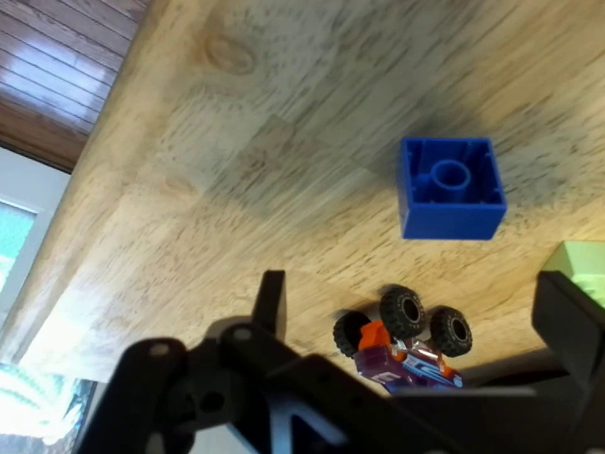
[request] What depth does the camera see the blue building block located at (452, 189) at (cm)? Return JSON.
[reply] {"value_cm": 14.9}
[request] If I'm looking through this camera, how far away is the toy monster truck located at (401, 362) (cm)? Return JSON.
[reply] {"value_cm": 24.6}
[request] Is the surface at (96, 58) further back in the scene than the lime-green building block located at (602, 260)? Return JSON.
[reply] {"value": true}
